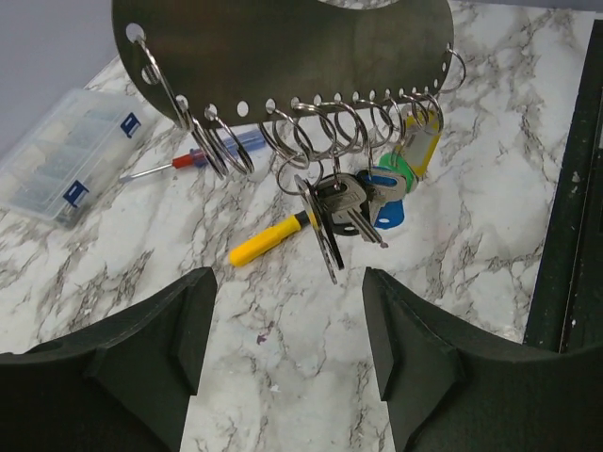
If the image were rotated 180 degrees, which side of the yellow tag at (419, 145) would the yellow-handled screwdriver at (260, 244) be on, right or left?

right

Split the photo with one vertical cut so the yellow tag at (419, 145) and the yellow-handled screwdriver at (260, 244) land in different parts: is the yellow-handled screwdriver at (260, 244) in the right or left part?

left

